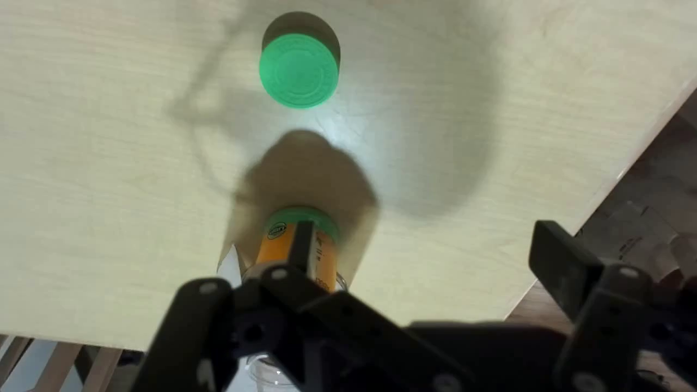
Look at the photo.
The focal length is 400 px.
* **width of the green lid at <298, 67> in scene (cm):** 6.7
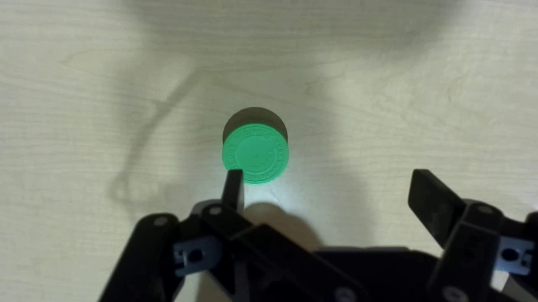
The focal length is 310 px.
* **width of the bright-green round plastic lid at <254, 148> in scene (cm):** 6.7
